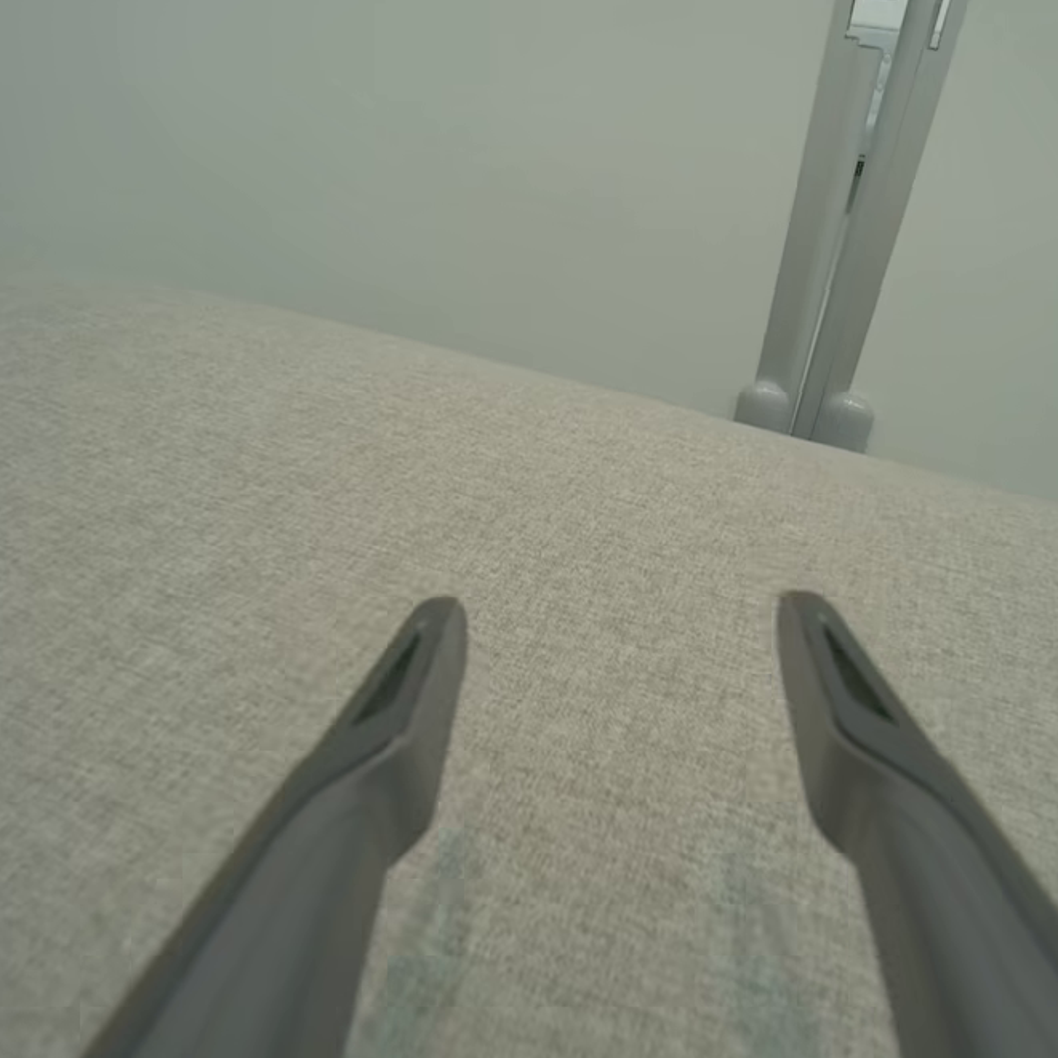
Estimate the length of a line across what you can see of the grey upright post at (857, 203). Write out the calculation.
Physical size ≈ 7.0 cm
Edges: (795, 188), (904, 215)
Apparent size = √((904 - 795)² + (215 - 188)²) = 112 px
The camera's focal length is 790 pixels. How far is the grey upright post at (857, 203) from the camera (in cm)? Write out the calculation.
Distance = focal length × physical size / apparent size = 790 × 7.0 / 112 = 49.4 cm
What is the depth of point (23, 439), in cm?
21.5
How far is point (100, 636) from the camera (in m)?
0.158
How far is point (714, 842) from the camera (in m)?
0.134
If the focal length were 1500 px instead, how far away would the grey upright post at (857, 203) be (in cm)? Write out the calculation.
Distance = focal length × physical size / apparent size = 1500 × 7.0 / 112 = 93.8 cm
